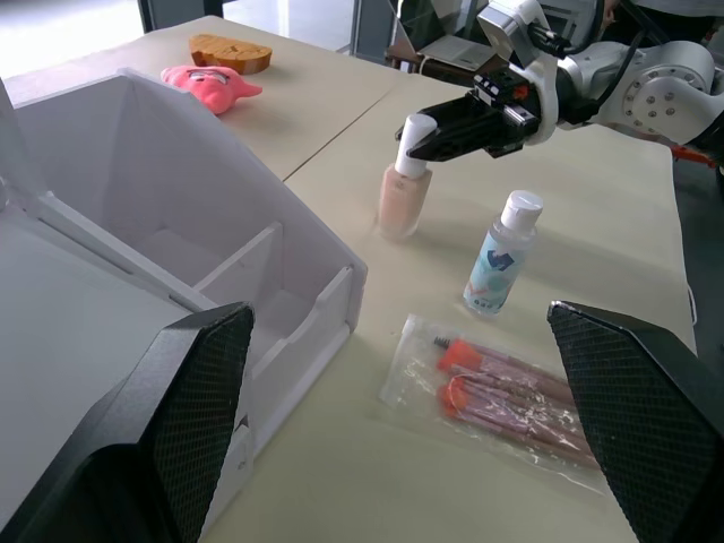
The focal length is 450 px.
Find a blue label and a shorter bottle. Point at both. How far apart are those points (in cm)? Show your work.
Blue label: at (496, 268), depth ≈ 31.7 cm
Shorter bottle: at (509, 242), depth ≈ 30.2 cm
Gap in the image plane ≈ 1.8 cm
Depth gap = 31.7 − 30.2 = 1.5 cm
Distance = √(gap in the image plane² + depth gap²) = √(1.8² + 1.5²) = 2.3 cm
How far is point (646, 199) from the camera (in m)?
0.51
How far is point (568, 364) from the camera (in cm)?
9.5
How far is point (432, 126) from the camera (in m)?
0.34
